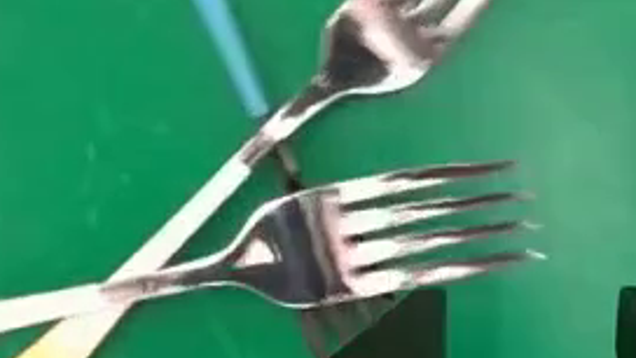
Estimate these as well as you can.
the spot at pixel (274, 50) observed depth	0.187m.
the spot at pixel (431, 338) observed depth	0.088m.
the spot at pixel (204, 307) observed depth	0.181m.
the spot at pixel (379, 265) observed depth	0.176m.
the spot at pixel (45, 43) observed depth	0.195m.
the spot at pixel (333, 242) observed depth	0.178m.
